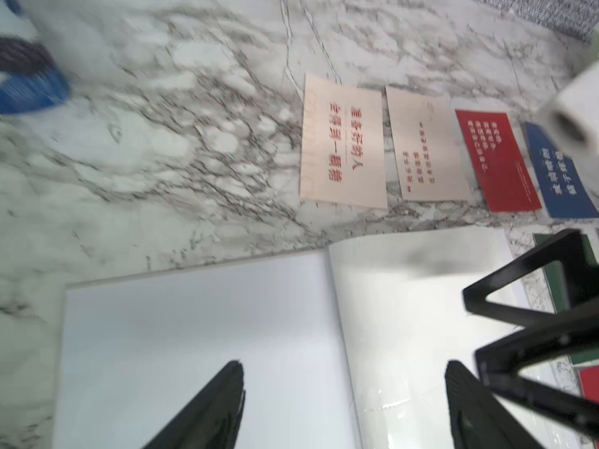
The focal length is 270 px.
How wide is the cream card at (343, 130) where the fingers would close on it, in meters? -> ~0.091 meters
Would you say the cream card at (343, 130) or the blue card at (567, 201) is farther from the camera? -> the blue card
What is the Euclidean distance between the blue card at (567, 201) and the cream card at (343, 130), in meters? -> ~0.321 meters
